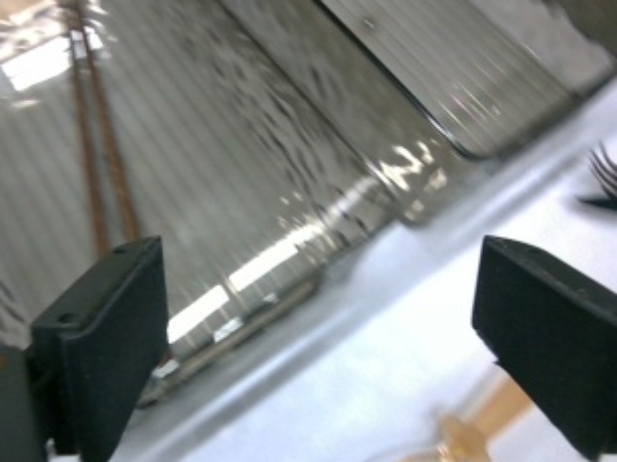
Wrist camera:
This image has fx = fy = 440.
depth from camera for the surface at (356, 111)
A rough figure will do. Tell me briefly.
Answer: Estimated at 21cm.
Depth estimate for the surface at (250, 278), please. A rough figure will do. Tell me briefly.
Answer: 22cm or so.
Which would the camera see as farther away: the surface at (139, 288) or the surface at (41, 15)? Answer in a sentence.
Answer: The surface at (41, 15) is deeper.
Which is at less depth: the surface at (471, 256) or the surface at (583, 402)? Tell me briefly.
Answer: Should be the surface at (583, 402).
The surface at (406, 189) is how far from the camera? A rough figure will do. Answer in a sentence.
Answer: The camera is 22cm from the surface at (406, 189).
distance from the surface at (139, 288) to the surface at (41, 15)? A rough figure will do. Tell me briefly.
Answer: Best guess: 28cm.
